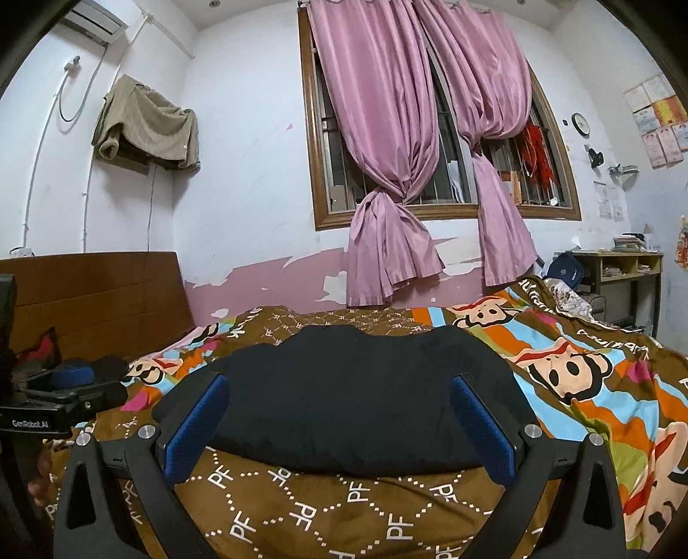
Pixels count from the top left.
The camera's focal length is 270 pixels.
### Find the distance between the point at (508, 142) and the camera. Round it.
~1.2 m.

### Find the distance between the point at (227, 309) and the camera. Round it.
~1.4 m.

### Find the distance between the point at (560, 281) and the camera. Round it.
~1.0 m.

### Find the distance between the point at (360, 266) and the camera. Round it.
~1.3 m.

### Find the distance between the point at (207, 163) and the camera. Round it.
~1.3 m.

